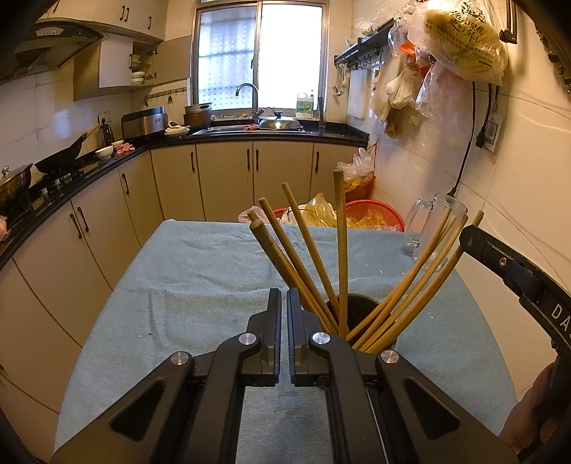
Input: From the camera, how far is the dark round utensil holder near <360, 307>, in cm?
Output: 21.4
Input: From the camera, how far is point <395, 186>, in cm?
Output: 90.2
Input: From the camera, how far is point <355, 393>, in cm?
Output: 5.2
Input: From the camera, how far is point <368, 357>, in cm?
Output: 7.1
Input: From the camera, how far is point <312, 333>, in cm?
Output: 8.4
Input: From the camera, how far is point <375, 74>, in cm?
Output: 86.2
